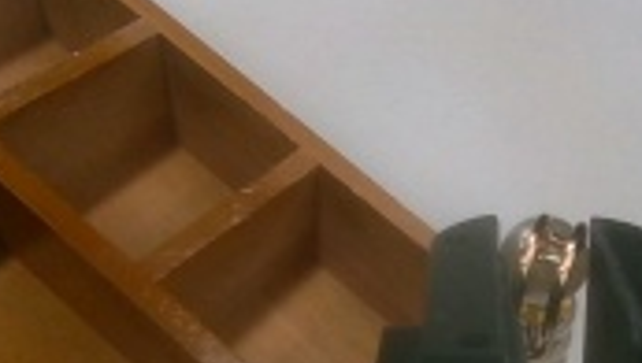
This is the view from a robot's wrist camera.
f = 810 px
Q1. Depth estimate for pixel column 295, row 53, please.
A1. It's 32.4 cm away.

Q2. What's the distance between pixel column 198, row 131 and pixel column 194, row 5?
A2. It comes to 7.9 cm.

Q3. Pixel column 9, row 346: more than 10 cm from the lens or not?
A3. Yes.

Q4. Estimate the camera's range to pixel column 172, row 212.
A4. Looks like 27.3 cm.

